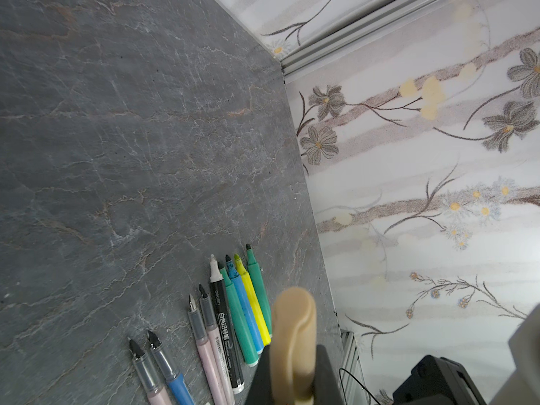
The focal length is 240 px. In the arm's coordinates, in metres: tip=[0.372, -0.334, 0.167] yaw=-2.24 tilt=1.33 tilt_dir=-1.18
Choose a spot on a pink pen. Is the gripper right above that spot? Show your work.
Pink pen: at (203, 345)
Spot straight below the gripper: (71, 366)
Gap right in the image ≈ 0.098 m
Gap up in the image ≈ 0.019 m
Image right, in the arm's axes = (cos(yaw), sin(yaw)) = (cos(-2.24), sin(-2.24)) = (-0.620, -0.784)
Image up, in the arm's axes = (-sin(yaw), cos(yaw)) = (0.784, -0.620)
Move = gap right × image right + gap up × image up = 0.098 × (-0.620, -0.784) + 0.019 × (0.784, -0.620) = (-0.046, -0.089) m
New position = tip + move = (0.372, -0.334) + (-0.046, -0.089) = (0.326, -0.423) m
Distance to move = √((-0.046)² + (-0.089)²) = 0.100 m
Lined up (within 0.02 m)? 0.100 ≥ 0.02, so no
